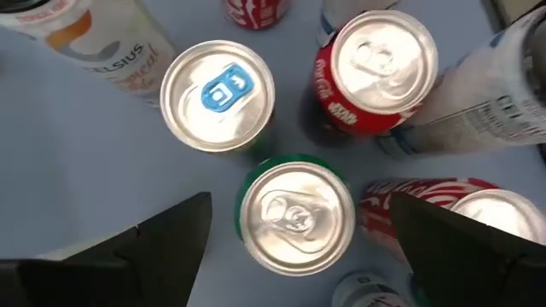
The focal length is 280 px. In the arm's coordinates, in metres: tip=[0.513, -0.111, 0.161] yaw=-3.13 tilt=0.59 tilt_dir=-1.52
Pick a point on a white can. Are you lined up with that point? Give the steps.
White can: pixel (480, 114)
Where the gripper would land: (298, 208)
Offset right in the image ≈ 0.097 m
Offset up in the image ≈ 0.047 m
Image right, in the arm's axes = (cos(yaw), sin(yaw)) = (cos(-3.13), sin(-3.13)) = (-1.000, -0.012)
Image up, in the arm's axes = (-sin(yaw), cos(yaw)) = (0.012, -1.000)
Move = offset right × image right + offset up × image up = 0.097 × (-1.000, -0.012) + 0.047 × (0.012, -1.000) = (-0.096, -0.048) m
Goal = tip + move = (0.513, -0.111) + (-0.096, -0.048) = (0.417, -0.159) m
Distance to move = √((-0.096)² + (-0.048)²) = 0.107 m
Lined up (within 0.02 m)? 0.107 ≥ 0.02, so no
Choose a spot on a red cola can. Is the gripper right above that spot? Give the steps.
Red cola can: pixel (257, 14)
Where the gripper would land: (298, 208)
Offset right in the image ≈ -0.028 m
Offset up in the image ≈ 0.170 m
Image right, in the arm's axes = (cos(yaw), sin(yaw)) = (cos(-3.13), sin(-3.13)) = (-1.000, -0.012)
Image up, in the arm's axes = (-sin(yaw), cos(yaw)) = (0.012, -1.000)
Move = offset right × image right + offset up × image up = -0.028 × (-1.000, -0.012) + 0.170 × (0.012, -1.000) = (0.030, -0.170) m
Goal = tip + move = (0.513, -0.111) + (0.030, -0.170) = (0.543, -0.281) m
Distance to move = √(0.030² + (-0.170)²) = 0.173 m
Lined up (within 0.02 m)? 0.173 ≥ 0.02, so no
